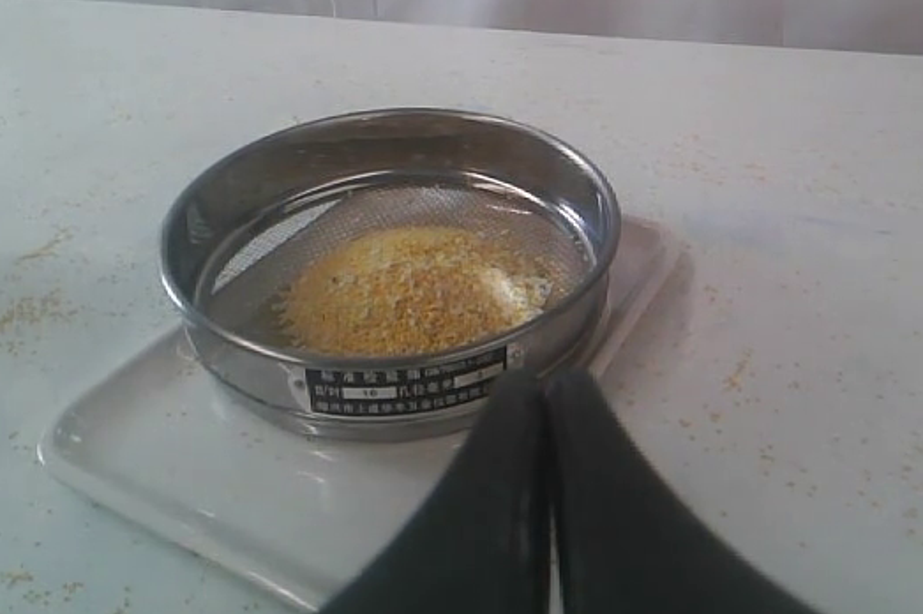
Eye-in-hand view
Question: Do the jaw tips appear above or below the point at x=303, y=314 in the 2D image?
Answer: Below.

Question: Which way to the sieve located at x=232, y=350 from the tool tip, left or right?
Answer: Left.

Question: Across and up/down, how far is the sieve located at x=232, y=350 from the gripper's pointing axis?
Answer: 11.2 cm to the left / 9.3 cm down.

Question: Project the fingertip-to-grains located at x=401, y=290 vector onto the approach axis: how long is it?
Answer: 28.9 cm.

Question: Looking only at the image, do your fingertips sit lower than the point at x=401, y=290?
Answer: Yes.

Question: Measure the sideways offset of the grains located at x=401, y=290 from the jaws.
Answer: 6.1 cm to the left.

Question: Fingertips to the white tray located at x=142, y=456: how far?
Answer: 29.3 cm.

